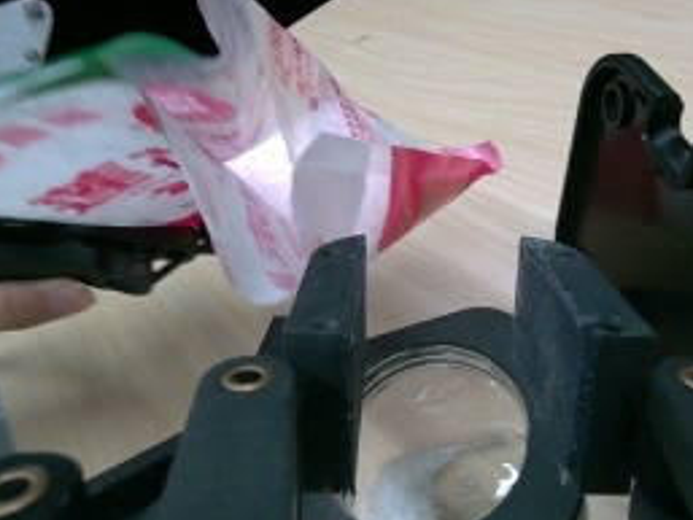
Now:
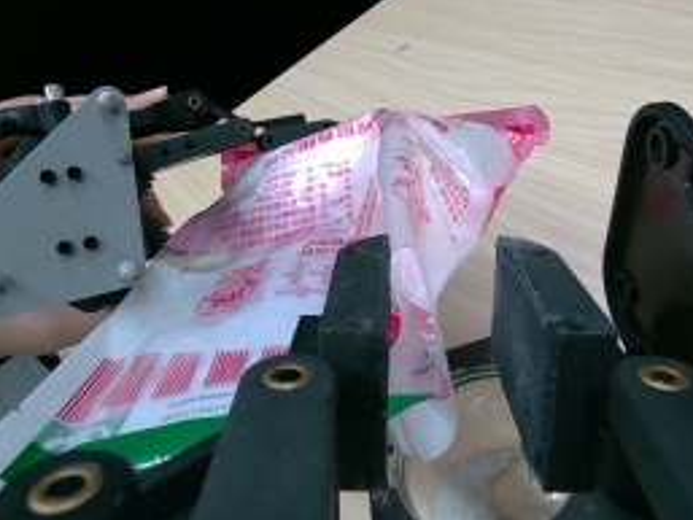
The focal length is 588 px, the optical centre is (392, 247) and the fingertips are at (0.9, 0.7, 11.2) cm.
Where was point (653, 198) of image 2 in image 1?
[608, 161]
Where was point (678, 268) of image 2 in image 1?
[632, 234]
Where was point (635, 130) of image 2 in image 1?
[589, 90]
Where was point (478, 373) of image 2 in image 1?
[422, 357]
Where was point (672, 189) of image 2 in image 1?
[628, 149]
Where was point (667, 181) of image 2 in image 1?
[622, 141]
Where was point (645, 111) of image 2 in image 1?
[601, 65]
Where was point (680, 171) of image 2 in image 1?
[637, 125]
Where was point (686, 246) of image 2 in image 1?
[640, 209]
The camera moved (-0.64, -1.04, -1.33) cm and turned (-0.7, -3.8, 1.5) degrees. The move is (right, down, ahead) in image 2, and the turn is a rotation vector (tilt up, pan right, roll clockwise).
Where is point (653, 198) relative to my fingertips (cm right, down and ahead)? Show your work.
Match in image 1: (608, 161)
Lens distortion: small
Without the rotation = (608, 161) rotated by (0.7, 3.8, -1.5) degrees = (651, 145)
Parallax in y = 145 - 198 = -53 px
Pixels from centre = 145 - 247 = -102 px
Depth = (focal length × move down - pixels from centre × move ahead) / parallax = (588 × (-1.04) - (-102) × (-1.33)) / (-53) = (-611.52 - 135.66) / (-53) = -747.18 / (-53) = 14.1 cm
Right of the camera = (x - centre x) × depth / focal length = (653 - 392) × 14.1 / 588 = 6.3 cm
Down from the camera = (y - centre y) × depth / focal length = (198 - 247) × 14.1 / 588 = -1.2 cm
From the fingertips = (right, down, depth) - fingertips = (6.3, -1.2, 14.1) - (0.9, 0.7, 11.2) = (5.4, -1.9, 2.9) cm
Between the fingers? no
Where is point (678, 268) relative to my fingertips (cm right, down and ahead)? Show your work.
Match in image 1: (632, 234)
Lens distortion: small
Without the rotation = (632, 234) rotated by (0.7, 3.8, -1.5) degrees = (678, 219)
Parallax in y = 219 - 268 = -49 px
Pixels from centre = 219 - 247 = -28 px
Depth = (focal length × move down - pixels from centre × move ahead) / parallax = (588 × (-1.04) - (-28) × (-1.33)) / (-49) = (-611.52 - 37.24) / (-49) = -648.76 / (-49) = 13.2 cm
Right of the camera = (x - centre x) × depth / focal length = (678 - 392) × 13.2 / 588 = 6.4 cm
Down from the camera = (y - centre y) × depth / focal length = (268 - 247) × 13.2 / 588 = 0.5 cm
From the fingertips = (right, down, depth) - fingertips = (6.4, 0.5, 13.2) - (0.9, 0.7, 11.2) = (5.5, -0.2, 2.0) cm
Between the fingers? no
